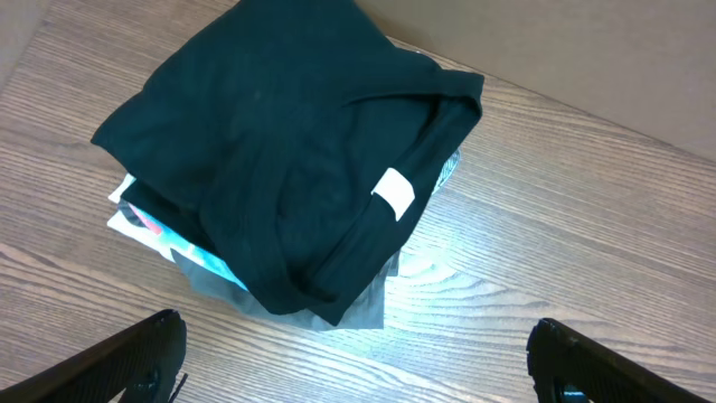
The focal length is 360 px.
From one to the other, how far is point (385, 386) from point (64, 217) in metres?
0.39

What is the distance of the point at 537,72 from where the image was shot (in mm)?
431

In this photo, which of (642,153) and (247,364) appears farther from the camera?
(642,153)

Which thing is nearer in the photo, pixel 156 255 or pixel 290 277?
pixel 290 277

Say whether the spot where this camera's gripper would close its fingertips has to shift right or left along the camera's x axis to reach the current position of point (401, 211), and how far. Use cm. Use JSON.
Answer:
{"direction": "right", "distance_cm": 3.2}

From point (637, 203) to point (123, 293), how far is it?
623 mm

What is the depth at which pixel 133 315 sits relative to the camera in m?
0.37

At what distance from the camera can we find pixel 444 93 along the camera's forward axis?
273mm

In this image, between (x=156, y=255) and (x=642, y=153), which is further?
(x=642, y=153)

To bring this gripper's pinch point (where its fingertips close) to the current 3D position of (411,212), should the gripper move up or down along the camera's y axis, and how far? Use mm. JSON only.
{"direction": "up", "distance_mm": 26}

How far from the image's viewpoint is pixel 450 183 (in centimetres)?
44.1

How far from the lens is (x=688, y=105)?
40.2cm

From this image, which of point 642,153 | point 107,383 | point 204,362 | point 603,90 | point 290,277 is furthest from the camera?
point 642,153

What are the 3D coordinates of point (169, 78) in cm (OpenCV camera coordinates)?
(-13.1, -8.5, 24.8)

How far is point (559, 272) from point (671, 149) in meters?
0.24

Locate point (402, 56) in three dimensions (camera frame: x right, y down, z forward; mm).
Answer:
(34, -115, 287)

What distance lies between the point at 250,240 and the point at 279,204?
31 millimetres

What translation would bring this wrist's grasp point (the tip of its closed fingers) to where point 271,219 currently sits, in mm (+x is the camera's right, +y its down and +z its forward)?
(-57, -22, 143)

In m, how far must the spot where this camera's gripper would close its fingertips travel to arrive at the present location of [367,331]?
0.33

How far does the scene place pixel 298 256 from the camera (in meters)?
0.24

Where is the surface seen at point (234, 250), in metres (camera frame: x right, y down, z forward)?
(-0.079, 0.030, 0.228)

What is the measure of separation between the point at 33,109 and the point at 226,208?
0.33 m

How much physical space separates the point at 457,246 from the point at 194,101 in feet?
1.04

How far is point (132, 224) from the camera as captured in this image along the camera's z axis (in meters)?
0.35

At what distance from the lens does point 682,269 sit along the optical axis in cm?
46.4

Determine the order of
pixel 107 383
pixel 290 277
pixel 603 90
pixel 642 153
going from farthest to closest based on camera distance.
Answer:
pixel 642 153, pixel 603 90, pixel 290 277, pixel 107 383

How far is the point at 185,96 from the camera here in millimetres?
247
